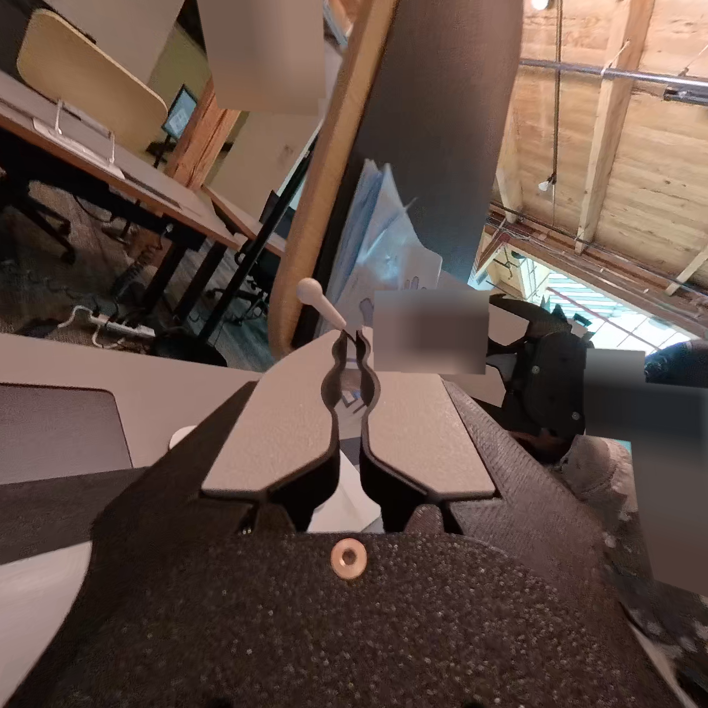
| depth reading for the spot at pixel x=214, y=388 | 37.0 centimeters |
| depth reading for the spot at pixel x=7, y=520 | 16.3 centimeters |
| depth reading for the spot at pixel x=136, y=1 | 410.9 centimeters |
